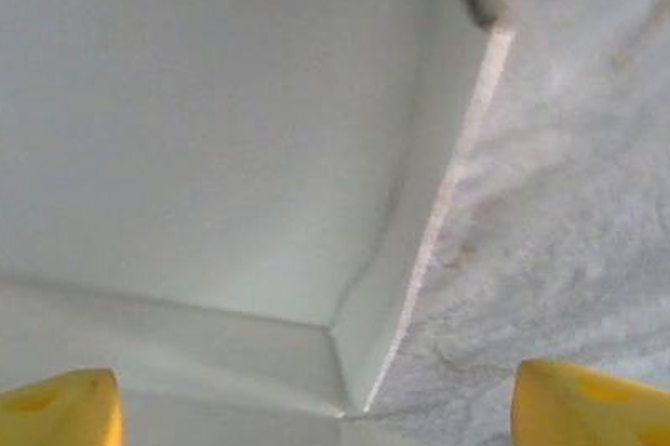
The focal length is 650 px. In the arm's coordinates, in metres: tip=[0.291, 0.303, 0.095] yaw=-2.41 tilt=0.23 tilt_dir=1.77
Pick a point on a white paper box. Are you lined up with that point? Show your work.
White paper box: at (95, 127)
Going straight down, the gripper lands at: (352, 96)
Offset right in the picture ≈ -0.067 m
Offset up in the picture ≈ -0.012 m
Picture right, in the arm's axes = (cos(yaw), sin(yaw)) = (cos(-2.41), sin(-2.41)) = (-0.744, -0.668)
Picture up, in the arm's axes = (-sin(yaw), cos(yaw)) = (0.668, -0.744)
Move = offset right * picture right + offset up * picture up = -0.067 * (-0.744, -0.668) + (-0.012) * (0.668, -0.744) = (0.042, 0.054) m
Target = tip + move = (0.291, 0.303) + (0.042, 0.054) = (0.333, 0.357) m
Length of the move = sqrt(0.042^2 + 0.054^2) = 0.068 m
Lined up (within 0.02 m)? 0.068 >= 0.02, so no
